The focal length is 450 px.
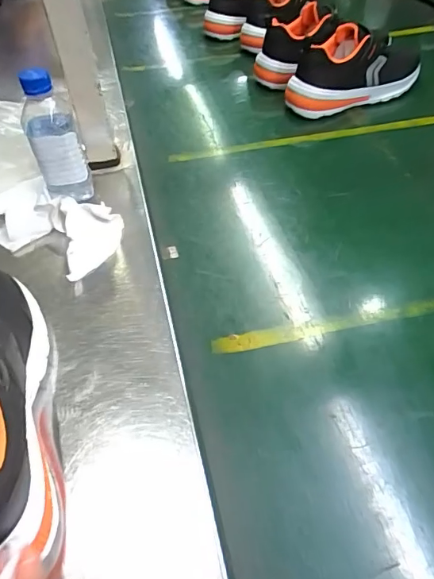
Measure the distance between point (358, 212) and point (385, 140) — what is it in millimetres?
189

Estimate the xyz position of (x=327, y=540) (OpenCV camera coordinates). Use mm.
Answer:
(82, 186, 343)

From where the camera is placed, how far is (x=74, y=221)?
537mm

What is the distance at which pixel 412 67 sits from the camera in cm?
76.6

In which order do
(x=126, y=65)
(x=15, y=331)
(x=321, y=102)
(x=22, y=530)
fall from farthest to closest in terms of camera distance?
1. (x=126, y=65)
2. (x=321, y=102)
3. (x=15, y=331)
4. (x=22, y=530)

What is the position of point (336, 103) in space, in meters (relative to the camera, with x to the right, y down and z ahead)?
(0.194, -0.300, 0.713)

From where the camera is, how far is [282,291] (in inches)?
19.77

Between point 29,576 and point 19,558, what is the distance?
1.3 centimetres

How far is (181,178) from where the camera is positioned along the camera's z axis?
649 mm

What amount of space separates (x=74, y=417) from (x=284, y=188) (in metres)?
0.406

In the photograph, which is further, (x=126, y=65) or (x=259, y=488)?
(x=126, y=65)

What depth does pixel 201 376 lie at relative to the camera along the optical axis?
1.455 feet

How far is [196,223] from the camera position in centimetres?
57.9

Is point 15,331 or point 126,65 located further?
point 126,65

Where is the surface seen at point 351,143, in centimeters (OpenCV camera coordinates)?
(21.0, -22.9, 69.3)

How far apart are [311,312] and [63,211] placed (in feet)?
1.038

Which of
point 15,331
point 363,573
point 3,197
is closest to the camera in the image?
point 363,573

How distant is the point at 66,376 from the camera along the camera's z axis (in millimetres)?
414

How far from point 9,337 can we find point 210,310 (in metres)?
0.210

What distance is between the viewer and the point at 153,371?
41.4 cm

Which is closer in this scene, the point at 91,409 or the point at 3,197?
the point at 91,409

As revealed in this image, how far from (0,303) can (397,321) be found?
0.388 m

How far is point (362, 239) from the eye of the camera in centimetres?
54.2
